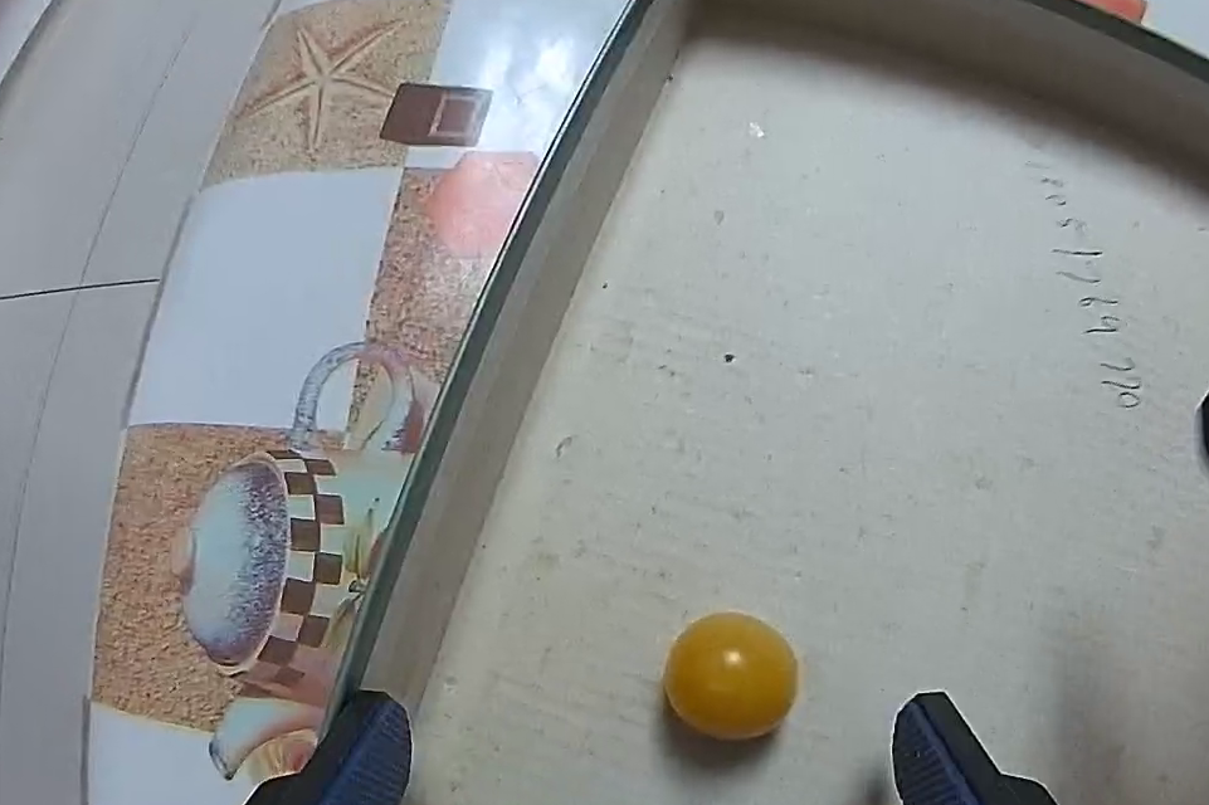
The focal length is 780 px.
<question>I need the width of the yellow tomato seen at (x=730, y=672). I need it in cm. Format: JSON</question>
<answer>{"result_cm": 2}</answer>
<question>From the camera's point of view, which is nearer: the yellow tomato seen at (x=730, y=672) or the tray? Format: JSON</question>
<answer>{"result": "yellow tomato"}</answer>
